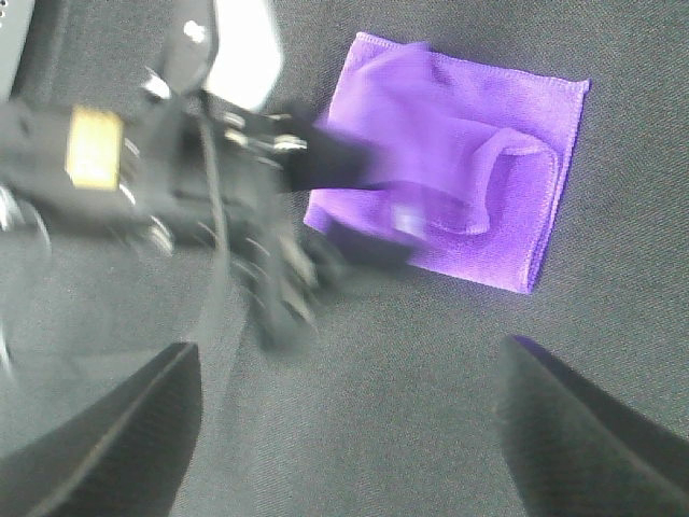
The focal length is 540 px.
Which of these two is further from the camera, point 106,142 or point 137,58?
point 137,58

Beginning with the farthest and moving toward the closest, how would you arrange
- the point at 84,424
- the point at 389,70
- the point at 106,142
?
the point at 389,70, the point at 106,142, the point at 84,424

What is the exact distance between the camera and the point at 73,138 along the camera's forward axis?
0.23m

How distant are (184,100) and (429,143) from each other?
177 millimetres

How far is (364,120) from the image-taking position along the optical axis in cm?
37.9

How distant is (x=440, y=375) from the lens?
37.0cm

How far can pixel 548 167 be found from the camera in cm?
33.6

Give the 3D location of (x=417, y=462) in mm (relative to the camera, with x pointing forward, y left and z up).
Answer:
(374, -50, -154)

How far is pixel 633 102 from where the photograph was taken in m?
0.33

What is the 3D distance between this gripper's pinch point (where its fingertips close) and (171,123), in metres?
0.15

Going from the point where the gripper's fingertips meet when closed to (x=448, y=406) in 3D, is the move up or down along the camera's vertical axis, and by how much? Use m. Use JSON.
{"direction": "down", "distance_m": 0.082}

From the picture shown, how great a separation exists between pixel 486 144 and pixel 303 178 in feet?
0.43

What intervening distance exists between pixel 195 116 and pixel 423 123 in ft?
0.58

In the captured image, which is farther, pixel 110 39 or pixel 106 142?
pixel 110 39

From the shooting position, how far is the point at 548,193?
0.34m

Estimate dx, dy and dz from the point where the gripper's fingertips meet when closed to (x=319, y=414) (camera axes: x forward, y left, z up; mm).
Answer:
(283, 19, -99)

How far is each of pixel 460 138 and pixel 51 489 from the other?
0.32m

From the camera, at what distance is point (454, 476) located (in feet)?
1.19

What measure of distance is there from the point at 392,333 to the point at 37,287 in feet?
1.18

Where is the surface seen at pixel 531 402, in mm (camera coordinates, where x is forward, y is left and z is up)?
(100, -35, -30)

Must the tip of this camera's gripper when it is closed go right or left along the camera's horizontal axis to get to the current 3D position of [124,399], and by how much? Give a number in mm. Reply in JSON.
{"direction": "left", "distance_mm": 37}

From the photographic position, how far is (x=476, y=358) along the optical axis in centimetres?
36.1

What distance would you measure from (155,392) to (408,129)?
298mm

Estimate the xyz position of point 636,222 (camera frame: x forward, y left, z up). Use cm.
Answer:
(32.8, -17.6, 1.0)

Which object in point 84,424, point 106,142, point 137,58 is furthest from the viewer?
point 137,58

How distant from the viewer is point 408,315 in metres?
0.38

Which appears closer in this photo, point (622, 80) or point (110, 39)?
point (622, 80)
